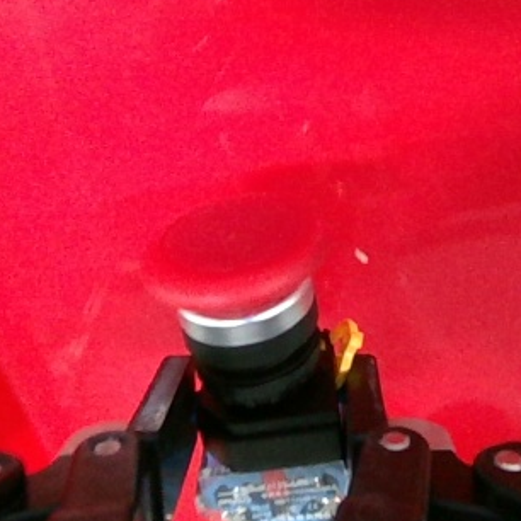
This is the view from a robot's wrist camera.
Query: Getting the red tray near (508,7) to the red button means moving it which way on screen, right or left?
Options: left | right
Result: left
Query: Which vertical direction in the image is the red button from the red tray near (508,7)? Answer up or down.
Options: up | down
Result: down
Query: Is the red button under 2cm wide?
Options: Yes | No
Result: No
